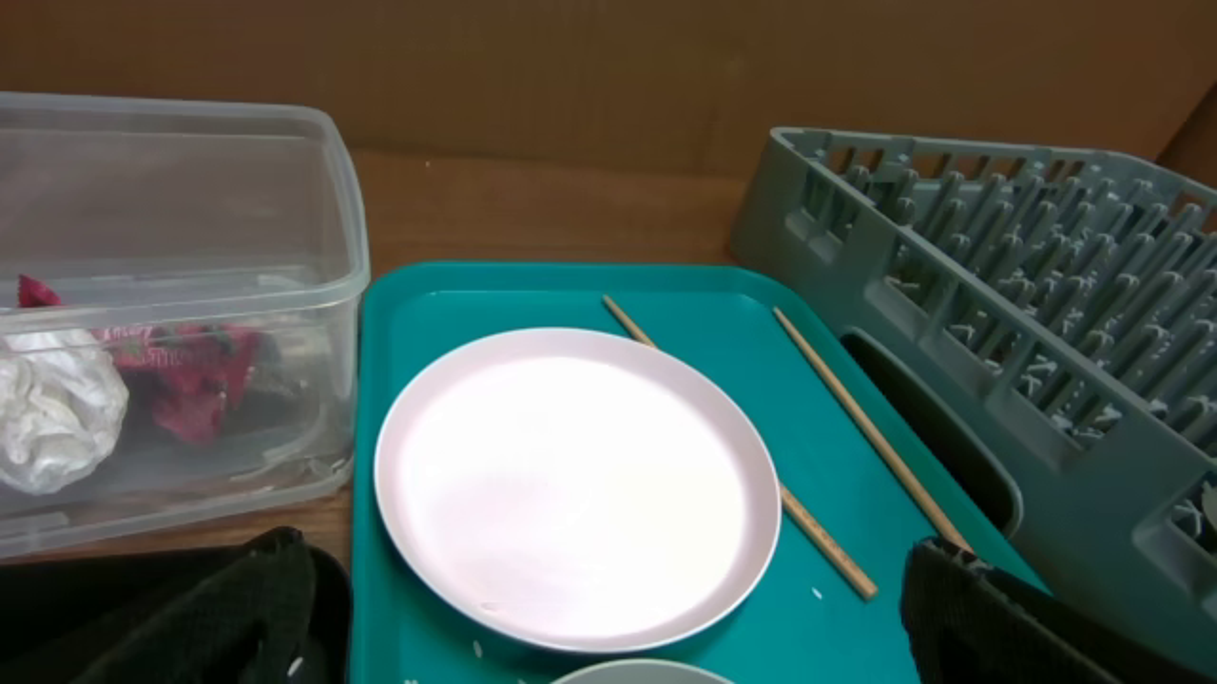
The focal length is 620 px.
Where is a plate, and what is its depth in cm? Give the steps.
Position in the image: (580, 502)
Endpoints: (382, 425), (770, 554)
Span in pixels = sqrt((770 - 382)^2 + (554 - 425)^2) = 409 px
Actual span ≈ 18.0 cm
Depth = focal length * actual span / span in pixels = 620 * 18.0 / 409 = 27.3 cm
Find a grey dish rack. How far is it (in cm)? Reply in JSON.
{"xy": [999, 265], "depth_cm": 55.7}
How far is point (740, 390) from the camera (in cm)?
37.6
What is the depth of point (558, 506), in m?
0.281
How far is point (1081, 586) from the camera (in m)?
0.286
